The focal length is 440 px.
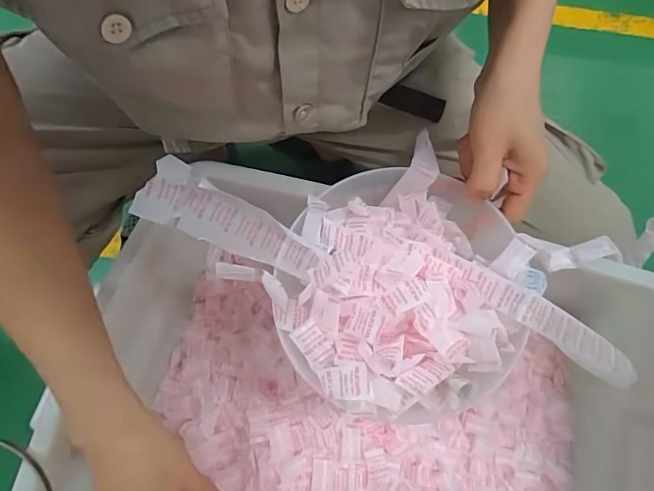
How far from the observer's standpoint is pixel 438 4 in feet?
0.87

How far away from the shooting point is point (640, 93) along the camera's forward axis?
125.7 centimetres

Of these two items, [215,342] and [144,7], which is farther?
[215,342]

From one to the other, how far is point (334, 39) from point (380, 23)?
3.1 cm

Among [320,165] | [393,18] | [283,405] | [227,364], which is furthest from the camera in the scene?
[320,165]

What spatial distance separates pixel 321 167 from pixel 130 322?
405mm

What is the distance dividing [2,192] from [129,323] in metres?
0.17

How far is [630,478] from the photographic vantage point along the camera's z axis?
408mm

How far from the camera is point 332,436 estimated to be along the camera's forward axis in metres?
0.42

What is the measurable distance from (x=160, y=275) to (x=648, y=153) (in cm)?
150.5

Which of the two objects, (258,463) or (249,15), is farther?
(258,463)

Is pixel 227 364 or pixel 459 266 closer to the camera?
pixel 459 266

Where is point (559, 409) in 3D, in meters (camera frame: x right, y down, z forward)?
(0.276, 0.194, 0.503)

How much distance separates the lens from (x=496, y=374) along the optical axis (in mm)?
299

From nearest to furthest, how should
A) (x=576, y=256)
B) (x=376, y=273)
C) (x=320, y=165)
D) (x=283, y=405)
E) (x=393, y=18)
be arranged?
(x=393, y=18), (x=376, y=273), (x=576, y=256), (x=283, y=405), (x=320, y=165)

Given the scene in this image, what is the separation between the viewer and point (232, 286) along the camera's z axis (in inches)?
19.66

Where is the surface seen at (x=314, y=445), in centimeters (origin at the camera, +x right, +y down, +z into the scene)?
(-1.0, 19.1, 42.2)

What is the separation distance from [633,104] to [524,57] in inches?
50.57

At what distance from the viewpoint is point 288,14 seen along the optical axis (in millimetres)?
258

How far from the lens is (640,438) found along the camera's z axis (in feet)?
1.32

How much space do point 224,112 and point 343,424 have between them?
30.1 centimetres

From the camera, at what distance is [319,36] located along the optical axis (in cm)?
27.6

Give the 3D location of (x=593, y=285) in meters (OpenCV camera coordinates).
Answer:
(0.288, 0.043, 0.454)
